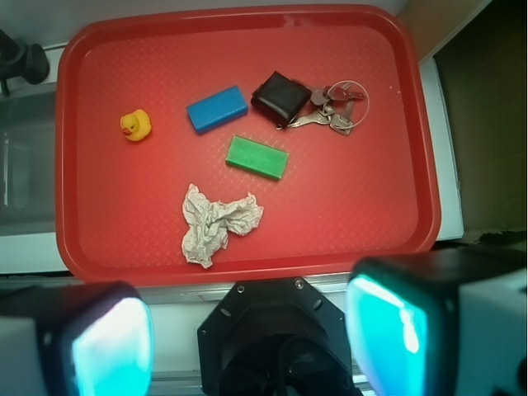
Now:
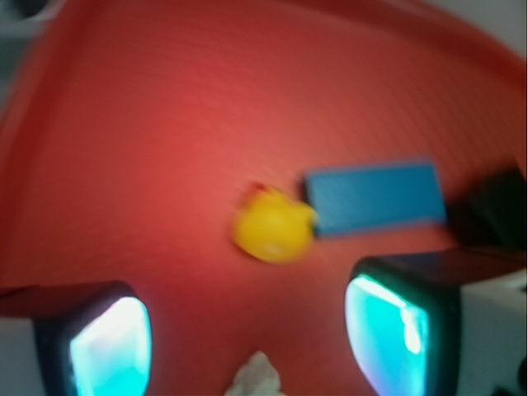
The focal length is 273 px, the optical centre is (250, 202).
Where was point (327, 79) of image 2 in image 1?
[198, 62]
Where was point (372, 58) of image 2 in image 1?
[217, 44]
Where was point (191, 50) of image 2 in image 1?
[134, 68]
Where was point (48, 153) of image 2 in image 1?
[85, 131]
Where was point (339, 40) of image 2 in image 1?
[199, 41]
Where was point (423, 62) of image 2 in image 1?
[244, 37]
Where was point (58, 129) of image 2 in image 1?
[87, 119]
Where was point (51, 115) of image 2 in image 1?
[81, 114]
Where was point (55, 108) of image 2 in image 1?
[82, 111]
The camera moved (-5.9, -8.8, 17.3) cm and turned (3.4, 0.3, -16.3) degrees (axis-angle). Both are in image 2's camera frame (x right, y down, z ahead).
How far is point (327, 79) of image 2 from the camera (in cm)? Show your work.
Same point in image 1: (198, 62)
Lens distortion: small
Corrected for the turn = (198, 62) rotated by (-3.4, -0.3, 16.3) degrees = (236, 73)
Shift in x = 236 − 327 = -91 px
Pixels from centre = 236 − 250 = -14 px
Depth = (focal length × move right − pixels from centre × move ahead) ÷ shift = (273 × (-5.9) − (-14) × 17.3) ÷ (-91) = (-1610.7 − (-242.2)) ÷ (-91) = -1368.5 ÷ (-91) = 15.0 cm
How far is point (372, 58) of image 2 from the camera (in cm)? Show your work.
Same point in image 1: (217, 44)
Lens distortion: too large to triangulate
Estimated depth ≈ 14.9 cm
